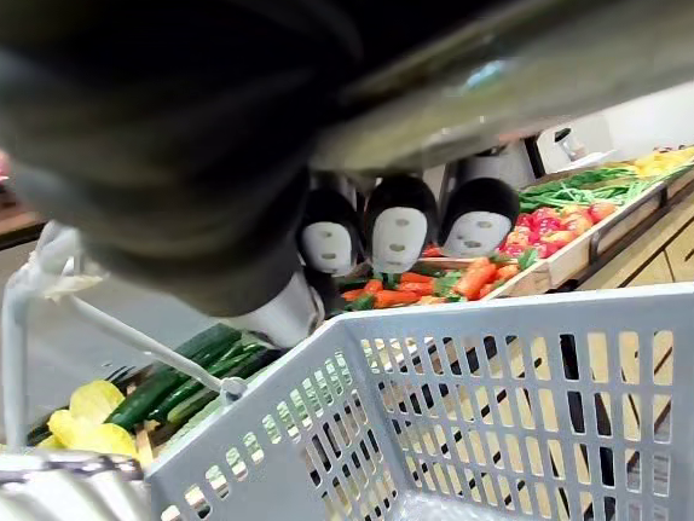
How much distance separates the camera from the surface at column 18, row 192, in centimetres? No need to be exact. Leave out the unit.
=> 6
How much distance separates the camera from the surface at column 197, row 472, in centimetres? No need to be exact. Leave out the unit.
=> 22
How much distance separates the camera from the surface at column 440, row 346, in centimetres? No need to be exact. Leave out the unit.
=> 28
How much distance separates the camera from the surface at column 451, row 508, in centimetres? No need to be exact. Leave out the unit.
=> 32
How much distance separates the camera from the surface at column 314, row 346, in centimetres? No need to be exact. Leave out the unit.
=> 30
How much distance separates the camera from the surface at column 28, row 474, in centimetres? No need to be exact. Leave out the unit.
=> 14
